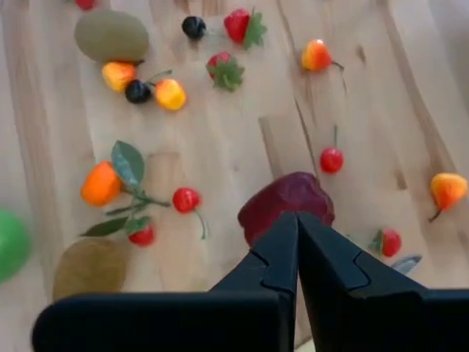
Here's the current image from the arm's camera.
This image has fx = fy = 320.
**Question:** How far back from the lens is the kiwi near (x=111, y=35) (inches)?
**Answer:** about 12.3 in

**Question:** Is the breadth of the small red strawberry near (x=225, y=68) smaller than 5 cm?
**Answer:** yes

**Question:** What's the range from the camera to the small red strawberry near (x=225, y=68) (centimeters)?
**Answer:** about 31.7 cm

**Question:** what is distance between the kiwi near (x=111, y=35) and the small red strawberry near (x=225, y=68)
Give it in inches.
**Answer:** about 4.6 in

